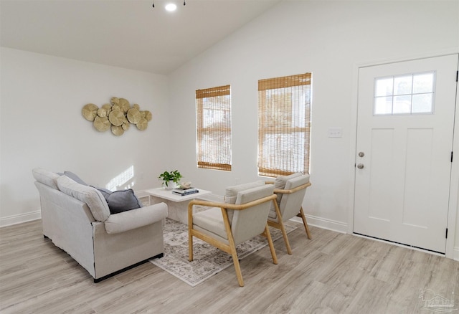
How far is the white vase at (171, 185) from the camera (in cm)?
393.0
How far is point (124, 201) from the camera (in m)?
2.482
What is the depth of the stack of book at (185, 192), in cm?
367.6
